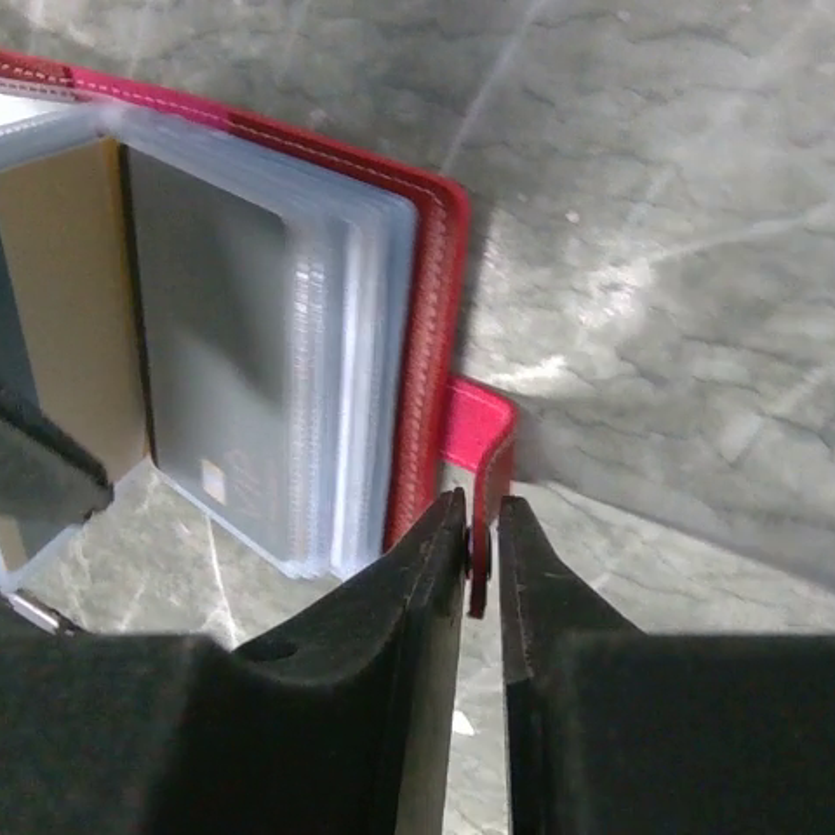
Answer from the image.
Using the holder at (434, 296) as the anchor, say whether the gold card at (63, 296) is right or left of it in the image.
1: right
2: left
2: left
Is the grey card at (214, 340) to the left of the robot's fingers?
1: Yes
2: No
1: Yes
